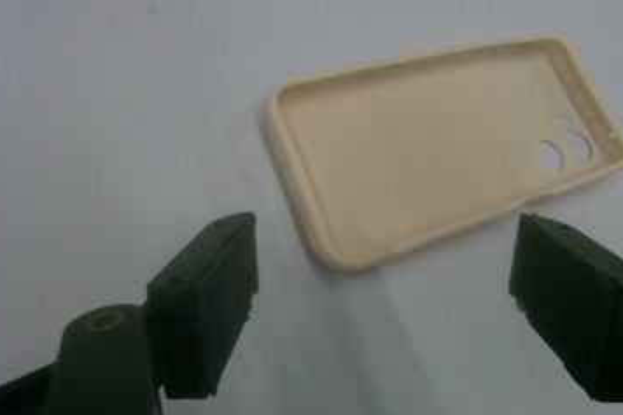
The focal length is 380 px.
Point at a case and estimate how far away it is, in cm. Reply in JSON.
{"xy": [431, 139], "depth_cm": 17.5}
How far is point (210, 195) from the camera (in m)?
0.142
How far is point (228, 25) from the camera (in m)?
0.166
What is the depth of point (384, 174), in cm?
16.3
